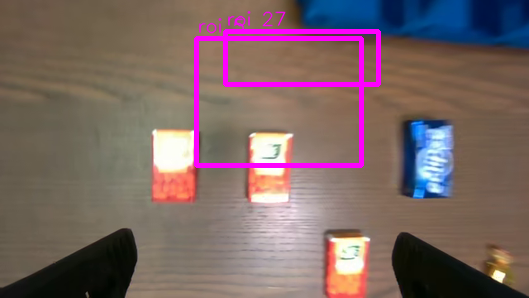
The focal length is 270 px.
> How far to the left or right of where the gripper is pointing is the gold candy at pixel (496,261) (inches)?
right: 10.0 inches
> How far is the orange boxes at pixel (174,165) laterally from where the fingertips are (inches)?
left: 3.2 inches
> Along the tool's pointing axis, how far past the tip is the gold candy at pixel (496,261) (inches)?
roughly 6.1 inches
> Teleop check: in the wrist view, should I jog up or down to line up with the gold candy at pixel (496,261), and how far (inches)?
down: 6.6 inches
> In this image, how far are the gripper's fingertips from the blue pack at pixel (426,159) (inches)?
roughly 9.0 inches
